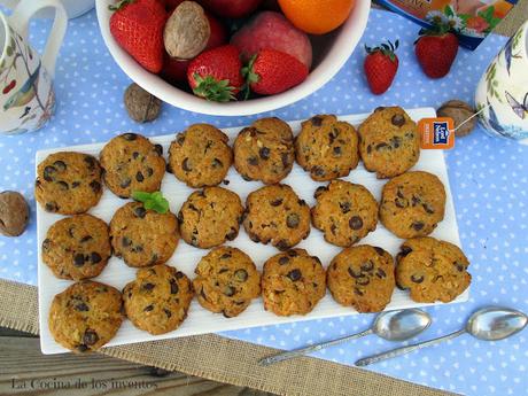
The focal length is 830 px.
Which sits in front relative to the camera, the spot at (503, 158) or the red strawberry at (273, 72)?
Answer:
the red strawberry at (273, 72)
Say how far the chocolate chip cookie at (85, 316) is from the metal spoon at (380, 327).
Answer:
around 22.9 centimeters
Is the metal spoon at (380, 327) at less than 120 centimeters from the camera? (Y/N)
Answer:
Y
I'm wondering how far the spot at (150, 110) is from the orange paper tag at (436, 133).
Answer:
around 23.0 centimeters
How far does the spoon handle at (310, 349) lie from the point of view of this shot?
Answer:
around 65.6 centimeters
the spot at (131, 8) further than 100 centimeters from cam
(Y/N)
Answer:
N
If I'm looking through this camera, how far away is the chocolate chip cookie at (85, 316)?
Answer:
around 60.6 centimeters
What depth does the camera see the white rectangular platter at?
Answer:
around 64.3 centimeters
